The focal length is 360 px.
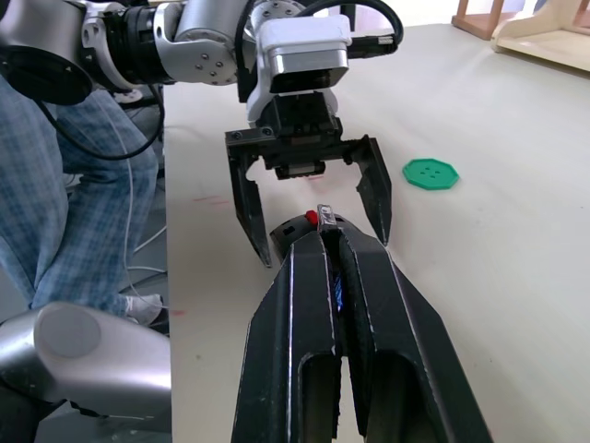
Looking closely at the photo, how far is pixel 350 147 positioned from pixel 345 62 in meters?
0.078

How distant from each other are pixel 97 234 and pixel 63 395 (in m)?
0.531

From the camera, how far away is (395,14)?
208 mm

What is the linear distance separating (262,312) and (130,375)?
36.9cm

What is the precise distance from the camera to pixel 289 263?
74mm

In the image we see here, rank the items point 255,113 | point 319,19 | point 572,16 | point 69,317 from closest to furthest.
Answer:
point 319,19 < point 255,113 < point 69,317 < point 572,16

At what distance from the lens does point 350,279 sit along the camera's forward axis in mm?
73

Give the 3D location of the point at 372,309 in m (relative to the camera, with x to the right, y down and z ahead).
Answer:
(0.014, 0.016, 0.064)

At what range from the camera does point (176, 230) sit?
295 millimetres

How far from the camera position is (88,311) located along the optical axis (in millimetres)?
379

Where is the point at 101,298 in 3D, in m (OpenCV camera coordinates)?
(-0.454, 0.188, 0.846)

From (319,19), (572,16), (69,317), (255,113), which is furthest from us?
(572,16)

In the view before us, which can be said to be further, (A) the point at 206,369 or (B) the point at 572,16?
(B) the point at 572,16

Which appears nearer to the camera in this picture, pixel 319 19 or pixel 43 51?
pixel 319 19

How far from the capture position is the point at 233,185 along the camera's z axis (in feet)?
0.760

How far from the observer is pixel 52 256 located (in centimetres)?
76.4

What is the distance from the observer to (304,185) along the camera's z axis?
1.080 ft

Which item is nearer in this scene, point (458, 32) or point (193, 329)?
point (193, 329)

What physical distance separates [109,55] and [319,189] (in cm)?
20.0

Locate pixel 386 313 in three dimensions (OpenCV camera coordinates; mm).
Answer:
(16, 17, 63)

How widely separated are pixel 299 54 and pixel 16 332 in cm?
35.7

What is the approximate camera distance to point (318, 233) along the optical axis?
0.289ft

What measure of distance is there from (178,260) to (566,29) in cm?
80.0
